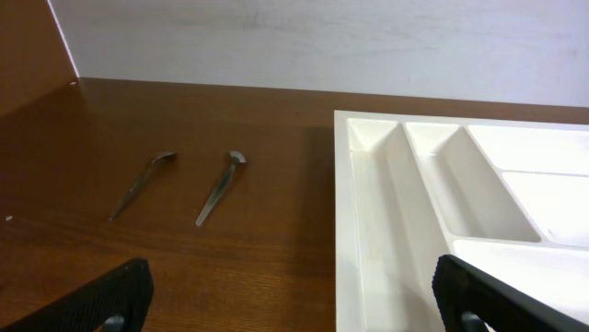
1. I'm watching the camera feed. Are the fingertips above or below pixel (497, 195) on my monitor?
Below
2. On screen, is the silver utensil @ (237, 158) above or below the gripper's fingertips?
Above
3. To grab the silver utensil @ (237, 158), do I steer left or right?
Left
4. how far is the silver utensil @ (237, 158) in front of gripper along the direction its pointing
0.308 meters
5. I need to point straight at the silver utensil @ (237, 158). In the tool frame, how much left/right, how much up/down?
Left 0.081 meters; down 0.100 meters
